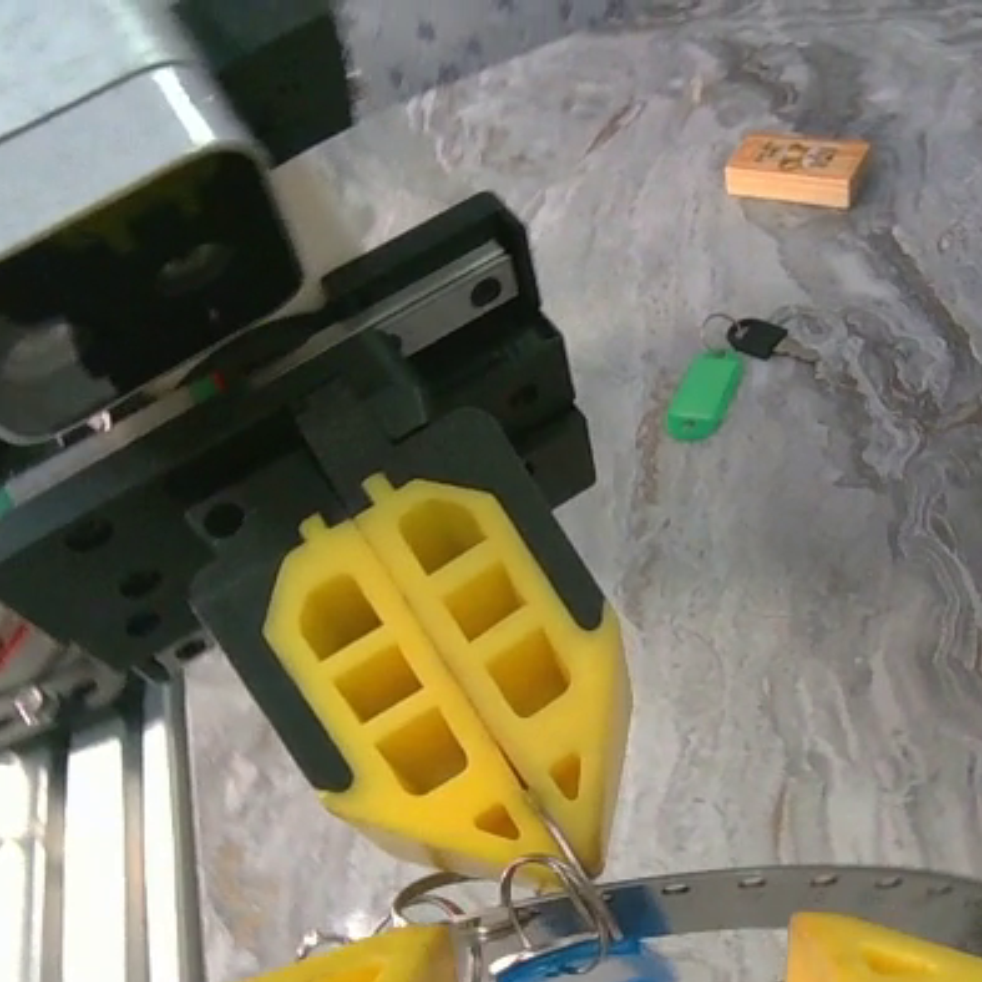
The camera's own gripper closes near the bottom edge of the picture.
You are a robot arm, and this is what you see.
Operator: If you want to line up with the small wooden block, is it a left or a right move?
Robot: Right.
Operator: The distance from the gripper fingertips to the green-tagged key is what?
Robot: 12.4 inches.
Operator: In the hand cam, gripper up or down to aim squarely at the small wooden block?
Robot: Up.
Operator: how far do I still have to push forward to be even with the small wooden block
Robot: 16.0 inches.
